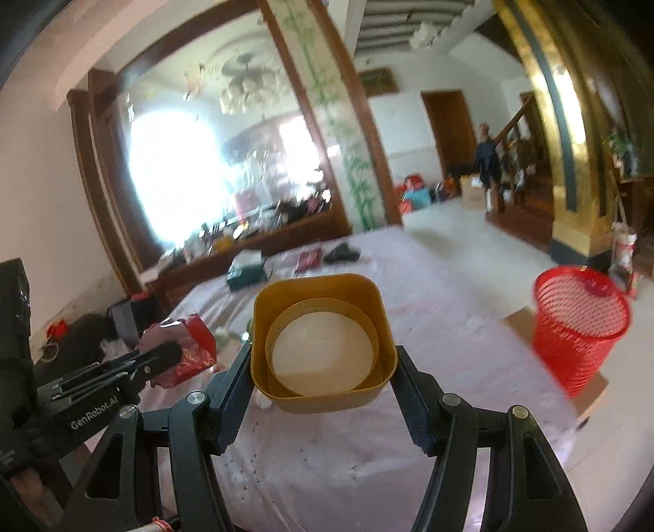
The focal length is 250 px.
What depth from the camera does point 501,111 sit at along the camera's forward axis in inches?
131.95

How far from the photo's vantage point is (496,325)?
0.308m

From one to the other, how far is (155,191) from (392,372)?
1.924 metres

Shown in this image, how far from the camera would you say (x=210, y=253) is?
1.171 meters

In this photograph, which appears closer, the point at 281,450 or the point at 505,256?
the point at 281,450

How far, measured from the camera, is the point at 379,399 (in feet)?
0.952

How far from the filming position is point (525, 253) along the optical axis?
1745mm

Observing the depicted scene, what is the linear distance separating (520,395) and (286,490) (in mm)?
280

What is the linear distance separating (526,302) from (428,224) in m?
2.064

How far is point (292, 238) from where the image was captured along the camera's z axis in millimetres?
1133

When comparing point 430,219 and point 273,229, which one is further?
point 430,219

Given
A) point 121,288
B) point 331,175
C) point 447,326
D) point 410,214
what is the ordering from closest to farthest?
point 447,326 < point 331,175 < point 121,288 < point 410,214

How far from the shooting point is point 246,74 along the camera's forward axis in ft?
5.963

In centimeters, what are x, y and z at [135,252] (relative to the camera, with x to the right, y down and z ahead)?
(-117.7, -18.8, 125.3)

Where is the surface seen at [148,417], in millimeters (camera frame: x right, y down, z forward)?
(-58, 45, 60)

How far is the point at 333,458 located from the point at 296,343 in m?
0.203

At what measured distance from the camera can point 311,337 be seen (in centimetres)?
11.9
